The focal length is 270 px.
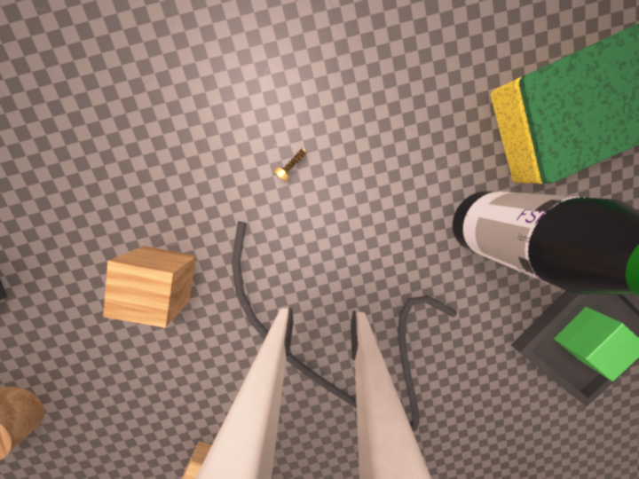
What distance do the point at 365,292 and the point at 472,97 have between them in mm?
166

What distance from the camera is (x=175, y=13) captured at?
0.170 meters

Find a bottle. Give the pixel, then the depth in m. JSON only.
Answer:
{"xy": [556, 239], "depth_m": 0.128}

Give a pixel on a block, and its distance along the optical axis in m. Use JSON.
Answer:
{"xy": [148, 286], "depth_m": 0.168}

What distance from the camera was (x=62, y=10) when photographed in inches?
6.52

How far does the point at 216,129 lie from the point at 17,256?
6.88 inches

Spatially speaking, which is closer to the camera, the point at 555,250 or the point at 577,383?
the point at 555,250

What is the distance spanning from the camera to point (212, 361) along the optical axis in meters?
0.226

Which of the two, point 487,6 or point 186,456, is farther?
point 186,456

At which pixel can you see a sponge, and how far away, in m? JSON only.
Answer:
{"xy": [571, 111], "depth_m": 0.168}

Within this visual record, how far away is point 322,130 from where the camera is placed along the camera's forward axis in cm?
19.1

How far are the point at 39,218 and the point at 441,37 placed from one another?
31.0 centimetres

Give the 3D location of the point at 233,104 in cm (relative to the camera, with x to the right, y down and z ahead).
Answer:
(-5.9, -9.3, 18.4)

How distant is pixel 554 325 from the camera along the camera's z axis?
228 millimetres

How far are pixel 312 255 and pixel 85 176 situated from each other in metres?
0.171

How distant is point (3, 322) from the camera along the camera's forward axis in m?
0.206

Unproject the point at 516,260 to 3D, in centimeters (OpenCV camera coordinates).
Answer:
(11.3, 1.2, 15.4)

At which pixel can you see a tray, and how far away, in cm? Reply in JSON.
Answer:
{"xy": [559, 357], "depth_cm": 24.5}

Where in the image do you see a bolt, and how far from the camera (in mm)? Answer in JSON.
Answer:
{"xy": [289, 165], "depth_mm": 188}

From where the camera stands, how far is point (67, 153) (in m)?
0.183

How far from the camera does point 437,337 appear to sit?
23.5 centimetres

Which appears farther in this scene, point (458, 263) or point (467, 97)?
point (458, 263)
